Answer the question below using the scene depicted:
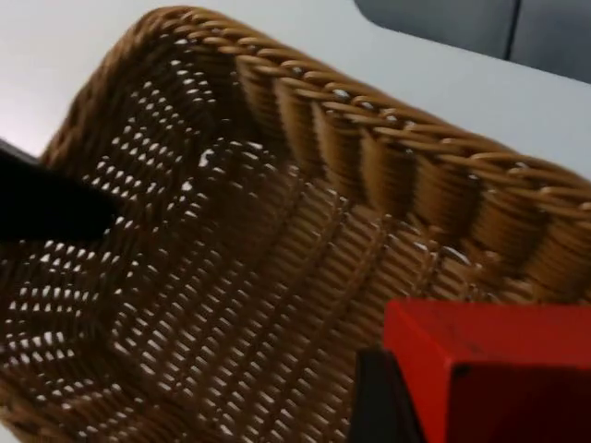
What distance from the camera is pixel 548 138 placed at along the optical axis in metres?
0.431

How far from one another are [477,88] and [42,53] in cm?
41.1

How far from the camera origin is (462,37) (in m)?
0.515

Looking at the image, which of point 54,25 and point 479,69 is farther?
point 54,25

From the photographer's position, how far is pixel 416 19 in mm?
513

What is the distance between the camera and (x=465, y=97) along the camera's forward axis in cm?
45.7

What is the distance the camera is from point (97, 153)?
0.295 m

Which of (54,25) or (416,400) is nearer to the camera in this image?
(416,400)

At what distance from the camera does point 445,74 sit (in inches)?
18.42

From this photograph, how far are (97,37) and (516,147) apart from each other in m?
0.399

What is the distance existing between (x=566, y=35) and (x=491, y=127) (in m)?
0.131

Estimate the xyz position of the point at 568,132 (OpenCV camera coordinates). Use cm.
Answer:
(20.7, -8.0, 43.0)

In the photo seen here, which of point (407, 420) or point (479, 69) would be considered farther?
point (479, 69)

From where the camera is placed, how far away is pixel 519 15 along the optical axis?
49.9cm

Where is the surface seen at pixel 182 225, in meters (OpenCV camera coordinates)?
(-0.075, -0.008, 0.378)

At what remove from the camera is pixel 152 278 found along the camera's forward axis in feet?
1.222

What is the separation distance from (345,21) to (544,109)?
0.187 metres
